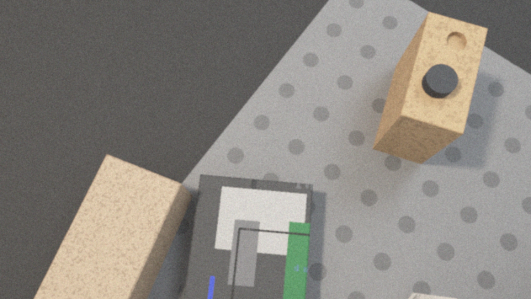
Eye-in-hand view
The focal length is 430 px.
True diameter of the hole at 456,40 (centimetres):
1
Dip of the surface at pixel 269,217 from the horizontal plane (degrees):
0
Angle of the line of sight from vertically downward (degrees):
16
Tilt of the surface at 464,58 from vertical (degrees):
90
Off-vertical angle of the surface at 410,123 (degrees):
0
